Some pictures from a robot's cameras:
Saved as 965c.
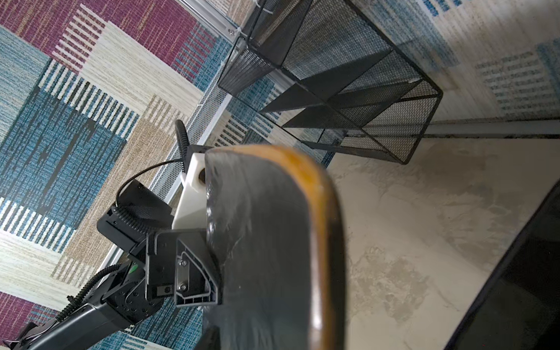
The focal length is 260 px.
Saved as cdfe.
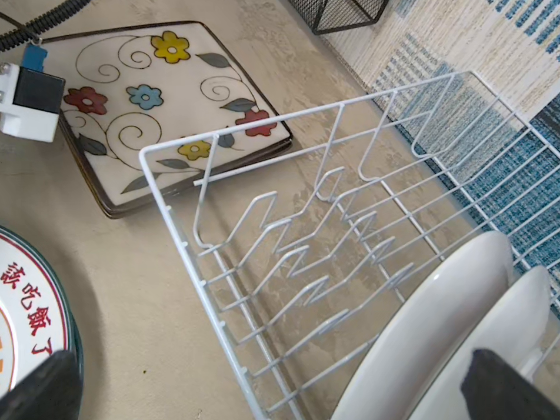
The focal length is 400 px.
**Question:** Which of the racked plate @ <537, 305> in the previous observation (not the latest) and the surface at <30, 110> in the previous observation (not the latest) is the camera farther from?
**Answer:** surface at <30, 110> in the previous observation (not the latest)

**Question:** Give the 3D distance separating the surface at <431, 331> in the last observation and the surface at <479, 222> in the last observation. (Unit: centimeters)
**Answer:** 37.1

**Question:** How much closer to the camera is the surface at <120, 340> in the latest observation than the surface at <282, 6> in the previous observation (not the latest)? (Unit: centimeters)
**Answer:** 11.4

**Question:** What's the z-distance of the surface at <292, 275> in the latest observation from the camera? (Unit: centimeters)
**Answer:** 40.3

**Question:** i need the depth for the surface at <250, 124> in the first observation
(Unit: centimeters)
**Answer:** 76.8

